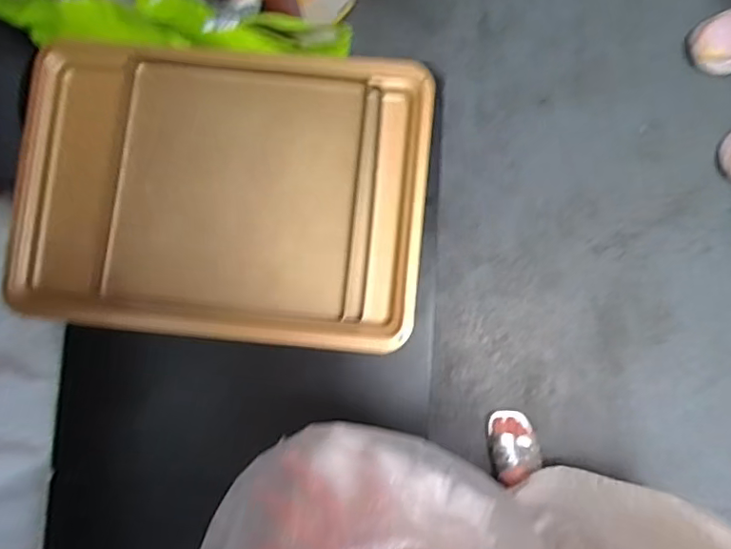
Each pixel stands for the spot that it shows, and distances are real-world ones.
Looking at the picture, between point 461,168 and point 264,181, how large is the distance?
560 millimetres

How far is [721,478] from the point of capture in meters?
1.044

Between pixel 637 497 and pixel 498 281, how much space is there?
43.7 centimetres

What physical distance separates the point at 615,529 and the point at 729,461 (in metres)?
0.486

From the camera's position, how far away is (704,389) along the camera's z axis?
104.5 cm

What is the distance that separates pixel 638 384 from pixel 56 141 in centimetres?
104.0

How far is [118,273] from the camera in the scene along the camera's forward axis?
60.2cm

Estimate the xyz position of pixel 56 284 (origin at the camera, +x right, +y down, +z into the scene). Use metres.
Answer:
(-0.356, 0.011, 0.636)

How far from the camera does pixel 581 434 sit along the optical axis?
1047 millimetres

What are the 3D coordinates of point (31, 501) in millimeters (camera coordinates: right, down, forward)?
(-440, 299, 731)

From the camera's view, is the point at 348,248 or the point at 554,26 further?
the point at 554,26

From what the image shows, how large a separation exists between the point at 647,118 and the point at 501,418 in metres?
0.678

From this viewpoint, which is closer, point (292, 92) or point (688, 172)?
point (292, 92)

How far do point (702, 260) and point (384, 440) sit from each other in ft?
3.055

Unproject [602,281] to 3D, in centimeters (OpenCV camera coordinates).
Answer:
(46.8, 1.4, 106.8)

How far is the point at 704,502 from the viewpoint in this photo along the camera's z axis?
1.039m

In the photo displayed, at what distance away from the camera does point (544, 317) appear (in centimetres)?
107.3

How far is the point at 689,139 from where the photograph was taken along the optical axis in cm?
108.5

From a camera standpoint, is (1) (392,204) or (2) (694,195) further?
(2) (694,195)

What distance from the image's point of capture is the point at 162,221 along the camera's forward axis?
1.982 feet

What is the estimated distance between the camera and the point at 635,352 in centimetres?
105.1
